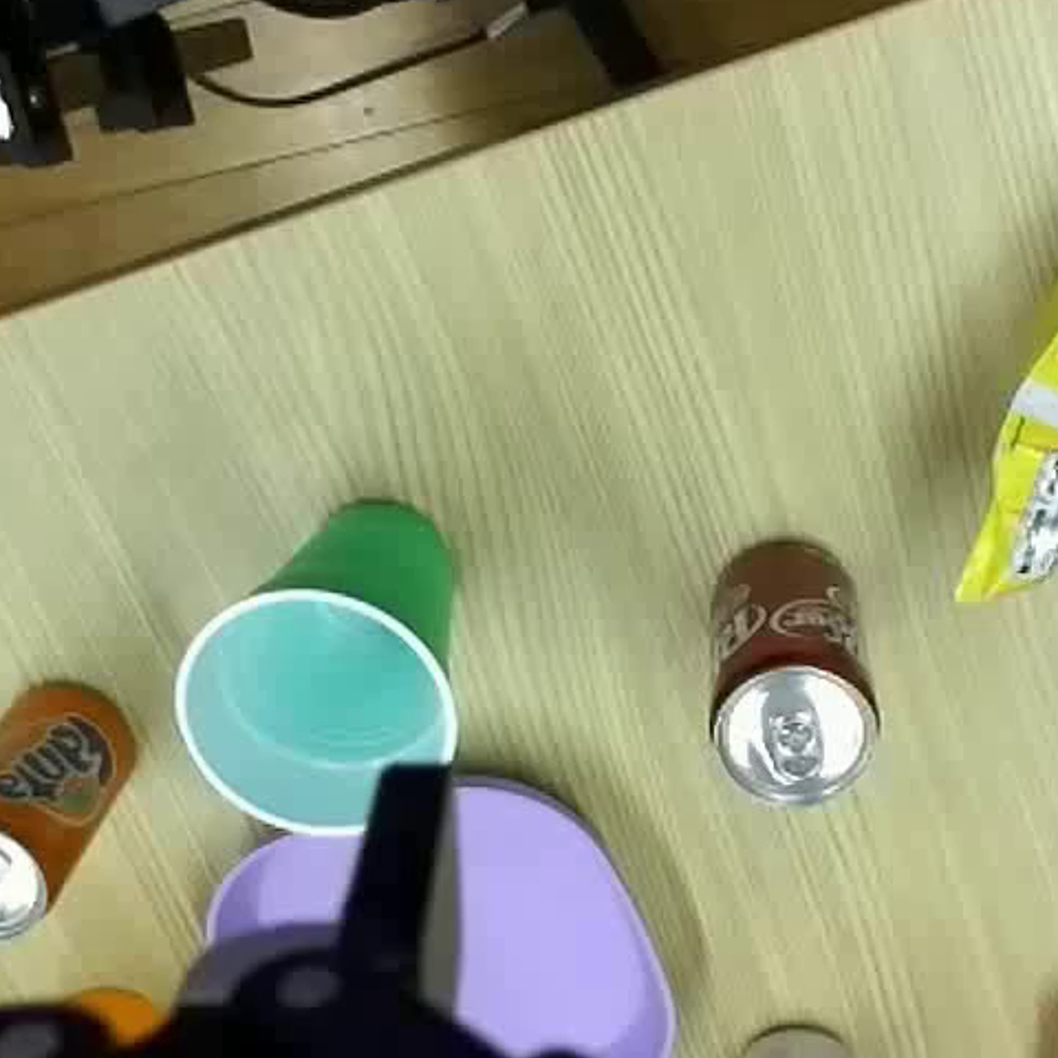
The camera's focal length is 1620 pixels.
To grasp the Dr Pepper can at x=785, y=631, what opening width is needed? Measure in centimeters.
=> around 5.1 cm
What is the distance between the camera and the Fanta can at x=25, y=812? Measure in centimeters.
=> around 59.9 cm
